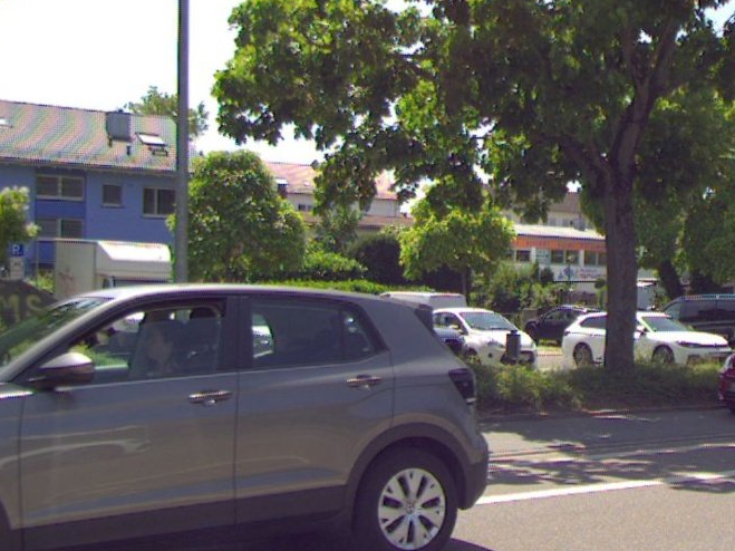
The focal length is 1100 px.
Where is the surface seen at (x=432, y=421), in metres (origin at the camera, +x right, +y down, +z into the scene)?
(0.38, 0.79, 6.18)

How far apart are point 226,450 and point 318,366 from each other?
2.29 ft

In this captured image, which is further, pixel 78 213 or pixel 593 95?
pixel 78 213

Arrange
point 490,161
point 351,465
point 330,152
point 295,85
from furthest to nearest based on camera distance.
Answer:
point 330,152 → point 490,161 → point 295,85 → point 351,465

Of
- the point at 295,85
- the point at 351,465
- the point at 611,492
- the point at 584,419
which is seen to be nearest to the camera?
the point at 351,465

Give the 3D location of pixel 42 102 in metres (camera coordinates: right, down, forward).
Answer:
(-15.35, -7.91, 54.98)

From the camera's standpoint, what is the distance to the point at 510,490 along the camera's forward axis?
21.7ft

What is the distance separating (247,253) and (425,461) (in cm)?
3577

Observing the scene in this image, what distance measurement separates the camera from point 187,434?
5560 mm

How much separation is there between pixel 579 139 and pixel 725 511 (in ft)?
30.0

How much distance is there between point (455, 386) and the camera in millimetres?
6424

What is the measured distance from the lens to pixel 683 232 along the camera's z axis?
4678cm

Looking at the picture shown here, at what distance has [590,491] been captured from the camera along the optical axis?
8439 millimetres

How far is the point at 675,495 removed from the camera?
8.17 meters

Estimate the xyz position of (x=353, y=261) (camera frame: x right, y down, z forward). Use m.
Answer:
(-0.56, -0.57, 48.77)

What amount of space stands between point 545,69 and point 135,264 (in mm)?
20534

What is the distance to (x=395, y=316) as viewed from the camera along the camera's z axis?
25.2ft

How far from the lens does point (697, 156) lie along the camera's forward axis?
1675 cm

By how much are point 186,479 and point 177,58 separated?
912 centimetres

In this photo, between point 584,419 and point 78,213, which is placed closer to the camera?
point 584,419

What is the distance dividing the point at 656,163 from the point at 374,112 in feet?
21.0

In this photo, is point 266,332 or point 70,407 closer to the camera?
point 70,407

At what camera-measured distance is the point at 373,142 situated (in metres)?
18.2
